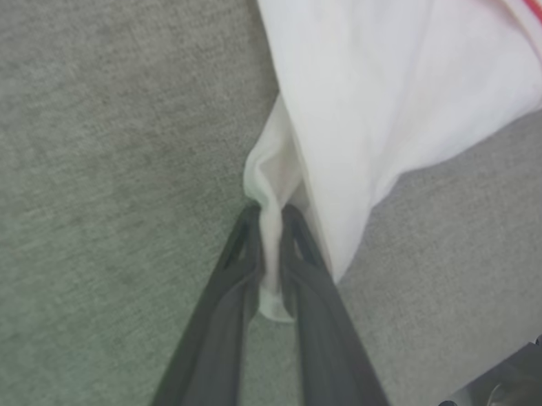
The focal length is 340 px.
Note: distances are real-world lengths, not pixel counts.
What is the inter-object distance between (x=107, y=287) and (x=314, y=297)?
2.39 inches

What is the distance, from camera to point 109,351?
3.91 inches

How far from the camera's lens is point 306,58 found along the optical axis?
89mm

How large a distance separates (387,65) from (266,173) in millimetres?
45

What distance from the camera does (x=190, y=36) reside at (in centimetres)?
8.8

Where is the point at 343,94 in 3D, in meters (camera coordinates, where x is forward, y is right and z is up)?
(0.090, 0.019, 0.029)

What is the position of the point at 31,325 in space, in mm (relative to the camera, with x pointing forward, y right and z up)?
(94, -66, -34)

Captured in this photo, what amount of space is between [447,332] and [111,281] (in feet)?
0.376

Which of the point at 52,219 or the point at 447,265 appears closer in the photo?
the point at 52,219

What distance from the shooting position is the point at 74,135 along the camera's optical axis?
8.7cm

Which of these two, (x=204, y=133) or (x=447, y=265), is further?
(x=447, y=265)

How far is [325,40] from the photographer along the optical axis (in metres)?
0.088

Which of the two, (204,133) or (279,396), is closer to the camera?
(204,133)

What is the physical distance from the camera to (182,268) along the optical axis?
0.098 meters

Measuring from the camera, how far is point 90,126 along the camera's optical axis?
0.287 feet

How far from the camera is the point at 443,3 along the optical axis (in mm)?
93

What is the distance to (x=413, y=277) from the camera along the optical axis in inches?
4.49

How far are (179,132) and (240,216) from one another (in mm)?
28

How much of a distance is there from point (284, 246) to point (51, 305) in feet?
0.218

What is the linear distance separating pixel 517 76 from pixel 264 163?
7.9 cm

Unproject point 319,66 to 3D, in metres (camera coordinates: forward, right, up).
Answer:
(0.089, 0.013, 0.037)
